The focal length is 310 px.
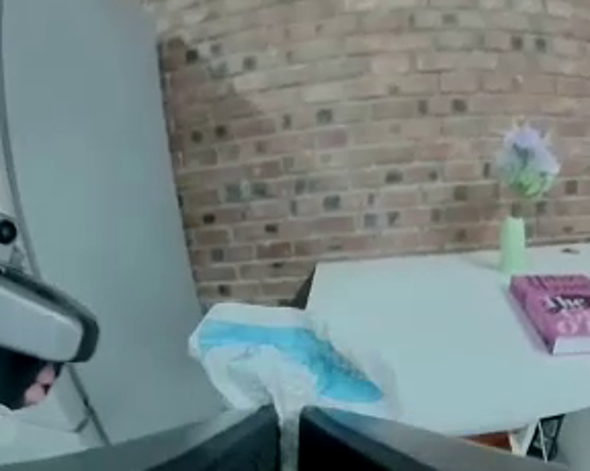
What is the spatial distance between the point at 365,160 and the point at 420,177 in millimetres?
165

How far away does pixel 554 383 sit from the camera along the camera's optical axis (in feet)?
1.01

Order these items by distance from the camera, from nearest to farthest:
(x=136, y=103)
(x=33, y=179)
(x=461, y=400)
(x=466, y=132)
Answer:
(x=461, y=400)
(x=33, y=179)
(x=136, y=103)
(x=466, y=132)

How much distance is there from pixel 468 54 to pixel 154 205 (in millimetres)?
949

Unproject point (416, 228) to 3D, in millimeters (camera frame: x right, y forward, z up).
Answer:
(359, 874, 23)

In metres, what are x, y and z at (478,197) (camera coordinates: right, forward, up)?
(0.538, 0.831, 0.115)

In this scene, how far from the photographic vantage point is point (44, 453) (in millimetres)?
423

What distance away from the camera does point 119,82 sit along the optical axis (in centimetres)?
61.0

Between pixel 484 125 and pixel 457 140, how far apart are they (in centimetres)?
9.3

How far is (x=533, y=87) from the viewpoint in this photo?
73.2cm

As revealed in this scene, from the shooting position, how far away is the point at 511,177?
2.084 feet

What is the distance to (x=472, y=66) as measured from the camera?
74.7 cm

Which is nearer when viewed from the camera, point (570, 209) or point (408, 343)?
point (408, 343)

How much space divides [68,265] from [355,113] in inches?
30.26

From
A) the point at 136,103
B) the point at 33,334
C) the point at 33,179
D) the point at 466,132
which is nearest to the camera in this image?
the point at 33,334

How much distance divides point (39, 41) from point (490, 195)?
111.3 cm

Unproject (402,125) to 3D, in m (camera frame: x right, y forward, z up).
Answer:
(0.299, 0.813, 0.307)

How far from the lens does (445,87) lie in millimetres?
772

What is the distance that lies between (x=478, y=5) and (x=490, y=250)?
72.6 centimetres

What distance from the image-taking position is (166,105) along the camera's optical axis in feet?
2.86

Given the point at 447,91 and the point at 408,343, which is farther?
the point at 447,91

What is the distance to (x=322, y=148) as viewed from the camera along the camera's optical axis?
854 millimetres

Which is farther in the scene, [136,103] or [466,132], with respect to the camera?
[466,132]
